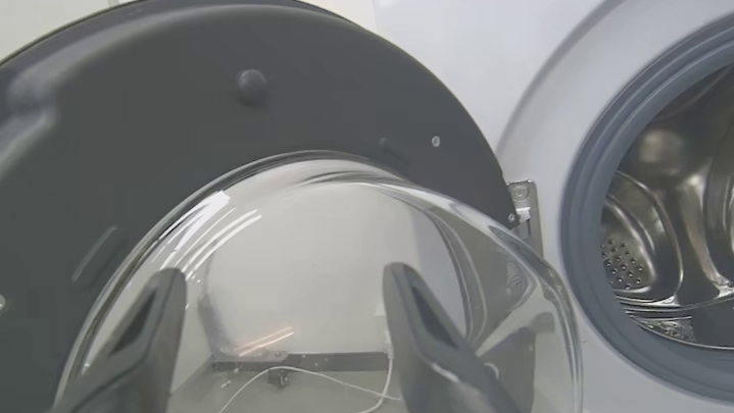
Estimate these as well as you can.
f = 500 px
measured depth of the spot at (36, 326): 181 mm
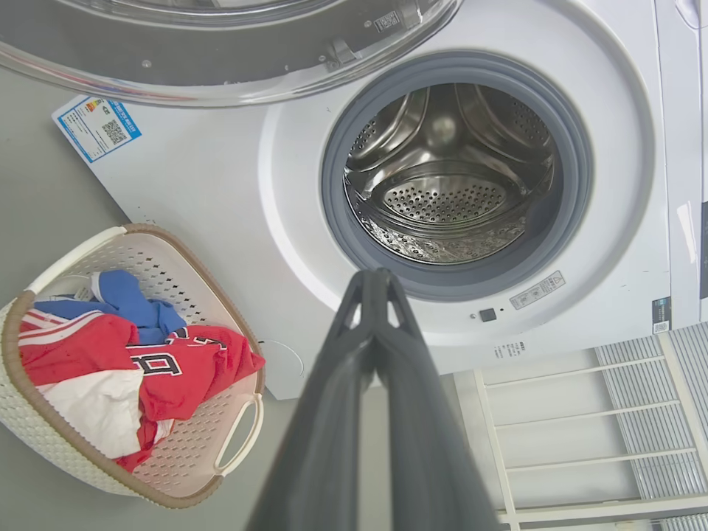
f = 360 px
measured depth of the spot at (674, 97): 344 mm
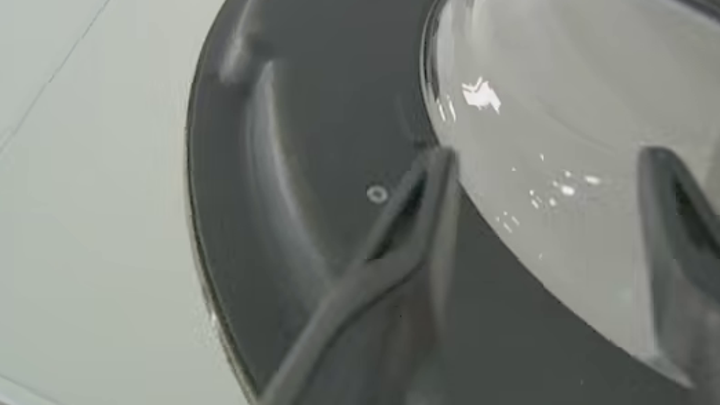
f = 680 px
measured depth of the spot at (94, 313): 1120 mm
